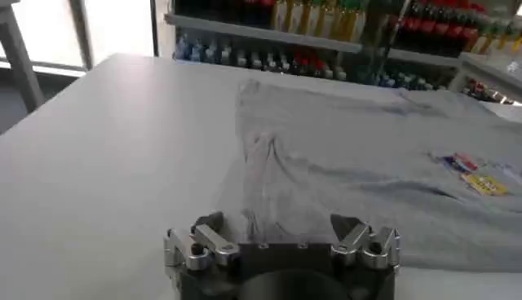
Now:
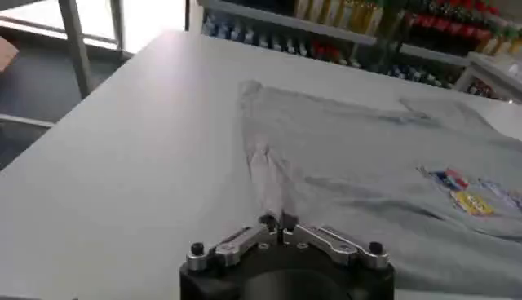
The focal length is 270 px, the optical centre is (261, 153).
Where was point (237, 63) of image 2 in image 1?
[205, 90]
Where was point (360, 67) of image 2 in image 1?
[346, 76]
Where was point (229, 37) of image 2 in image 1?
[204, 55]
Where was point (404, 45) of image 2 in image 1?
[391, 50]
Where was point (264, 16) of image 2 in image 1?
[240, 31]
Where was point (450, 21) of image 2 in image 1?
[436, 22]
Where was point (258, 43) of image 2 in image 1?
[237, 60]
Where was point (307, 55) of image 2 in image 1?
[289, 68]
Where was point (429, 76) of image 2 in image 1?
[419, 79]
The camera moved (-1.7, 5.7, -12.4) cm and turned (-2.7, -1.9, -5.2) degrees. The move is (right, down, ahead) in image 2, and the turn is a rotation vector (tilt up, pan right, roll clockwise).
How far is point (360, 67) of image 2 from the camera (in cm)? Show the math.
Same point in image 1: (346, 76)
Lens distortion: small
With the camera's turn undone = (346, 76) rotated by (2.7, 1.9, 5.2) degrees = (365, 70)
Disparity in x = 365 - 360 = 5 px, too small to triangulate
Depth: about 148.3 cm
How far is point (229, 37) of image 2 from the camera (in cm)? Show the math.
Same point in image 1: (204, 55)
Lens distortion: small
With the camera's turn undone = (204, 55) rotated by (2.7, 1.9, 5.2) degrees = (222, 37)
Disparity in x = 222 - 229 = -7 px, too small to triangulate
Depth: about 138.6 cm
